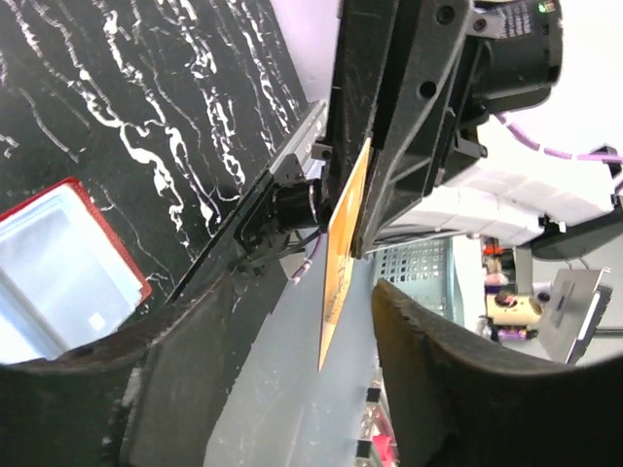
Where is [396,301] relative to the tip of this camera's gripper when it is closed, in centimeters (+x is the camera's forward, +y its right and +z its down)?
(-3.5, 2.9, 0.1)

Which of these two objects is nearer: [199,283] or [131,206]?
[131,206]

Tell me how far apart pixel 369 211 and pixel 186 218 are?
0.790 ft

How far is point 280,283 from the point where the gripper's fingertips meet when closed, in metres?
0.35

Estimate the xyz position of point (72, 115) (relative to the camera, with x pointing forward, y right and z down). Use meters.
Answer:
(0.267, -0.164, -0.085)

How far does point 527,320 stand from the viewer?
259.8 centimetres

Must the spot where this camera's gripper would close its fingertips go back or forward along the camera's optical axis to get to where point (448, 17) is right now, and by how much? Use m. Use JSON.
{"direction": "forward", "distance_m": 0.020}

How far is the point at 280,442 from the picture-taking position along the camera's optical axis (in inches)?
18.17

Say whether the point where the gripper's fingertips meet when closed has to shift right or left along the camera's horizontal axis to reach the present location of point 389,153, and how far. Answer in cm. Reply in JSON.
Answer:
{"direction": "right", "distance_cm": 3.9}

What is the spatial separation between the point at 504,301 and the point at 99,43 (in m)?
2.92

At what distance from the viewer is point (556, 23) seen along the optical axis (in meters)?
0.22

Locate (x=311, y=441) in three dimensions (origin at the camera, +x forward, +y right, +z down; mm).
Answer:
(530, 9, 287)

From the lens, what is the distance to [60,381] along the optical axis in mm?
46

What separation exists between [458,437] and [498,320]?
9.900 feet

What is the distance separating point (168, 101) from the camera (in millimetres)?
353

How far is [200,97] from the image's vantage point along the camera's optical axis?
1.292 ft

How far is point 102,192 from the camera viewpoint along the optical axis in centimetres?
28.1

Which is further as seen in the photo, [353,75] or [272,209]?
[272,209]

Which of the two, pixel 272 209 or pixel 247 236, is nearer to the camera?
pixel 247 236

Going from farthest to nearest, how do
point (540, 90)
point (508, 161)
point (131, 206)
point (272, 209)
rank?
point (272, 209)
point (508, 161)
point (131, 206)
point (540, 90)

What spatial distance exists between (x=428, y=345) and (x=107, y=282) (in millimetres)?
245

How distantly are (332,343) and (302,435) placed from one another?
160mm

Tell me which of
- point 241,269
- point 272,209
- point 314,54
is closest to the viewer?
point 241,269

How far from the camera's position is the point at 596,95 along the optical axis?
50.8 centimetres

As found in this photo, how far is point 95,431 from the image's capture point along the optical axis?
58 millimetres

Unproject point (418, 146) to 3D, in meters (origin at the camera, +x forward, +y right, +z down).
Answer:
(0.199, 0.059, -0.047)

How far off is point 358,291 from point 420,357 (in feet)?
2.30
